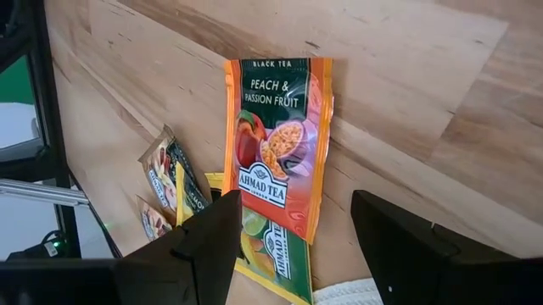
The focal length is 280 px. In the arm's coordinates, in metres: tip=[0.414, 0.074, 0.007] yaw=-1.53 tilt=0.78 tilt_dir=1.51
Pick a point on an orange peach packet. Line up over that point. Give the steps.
Orange peach packet: at (276, 152)
Where the gripper would land: (314, 193)
Error right in the image: about -0.020 m
Error up in the image: about 0.014 m
Image right, in the arm's axes = (cos(yaw), sin(yaw)) = (cos(-1.53), sin(-1.53)) = (0.041, -0.999)
Image up, in the arm's axes = (-sin(yaw), cos(yaw)) = (0.999, 0.041)
Move = error right * image right + error up * image up = -0.020 * (0.041, -0.999) + 0.014 * (0.999, 0.041) = (0.013, 0.021) m
Goal = tip + move = (0.414, 0.074) + (0.013, 0.021) = (0.427, 0.095) m
Distance to move = sqrt(0.013^2 + 0.021^2) = 0.025 m
Already lined up (within 0.02 m)? 0.025 >= 0.02, so no
